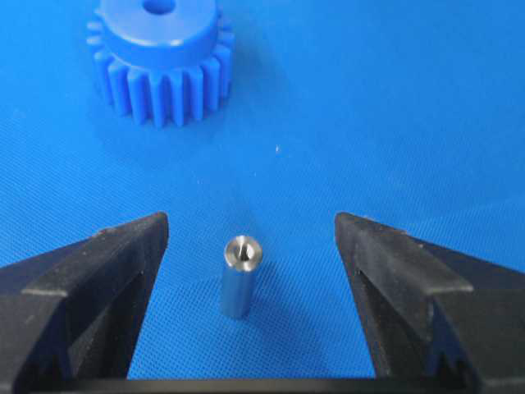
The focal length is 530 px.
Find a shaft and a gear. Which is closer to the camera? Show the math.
Shaft: pixel (239, 280), depth: about 17.0 cm
Gear: pixel (160, 57), depth: about 21.6 cm
Depths: 17.0 < 21.6
Closer: shaft
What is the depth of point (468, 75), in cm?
27.9
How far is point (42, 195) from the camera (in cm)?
21.9
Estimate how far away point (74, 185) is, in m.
0.22
